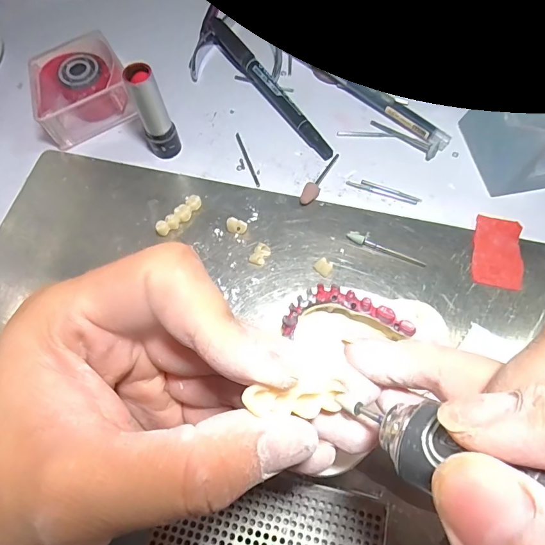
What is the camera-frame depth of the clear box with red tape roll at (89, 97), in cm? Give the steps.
Edges: (32, 111), (123, 67)
Actual size across the view ~ 6.7 cm
Size in the image = sqrt((123 - 32)**2 + (111 - 67)**2) = 101 px
Focal length ~ 390 px
Depth = focal length * actual size / size in the image = 390 * 6.7 / 101 = 25.9 cm
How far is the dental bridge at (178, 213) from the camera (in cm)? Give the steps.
Edges: (157, 234), (200, 197)
Actual size across the view ~ 3.4 cm
Size in the image = sqrt((200 - 157)**2 + (234 - 197)**2) = 57 px
Depth = focal length * actual size / size in the image = 390 * 3.4 / 57 = 23.3 cm
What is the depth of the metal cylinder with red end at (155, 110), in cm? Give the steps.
Edges: (134, 62), (170, 158)
Actual size across the view ~ 6.1 cm
Size in the image = sqrt((170 - 134)**2 + (158 - 62)**2) = 103 px
Depth = focal length * actual size / size in the image = 390 * 6.1 / 103 = 23.1 cm
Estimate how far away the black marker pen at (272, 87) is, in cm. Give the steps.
Edges: (211, 23), (331, 157)
Actual size across the view ~ 12.4 cm
Size in the image = sqrt((331 - 211)**2 + (157 - 23)**2) = 180 px
Depth = focal length * actual size / size in the image = 390 * 12.4 / 180 = 26.9 cm
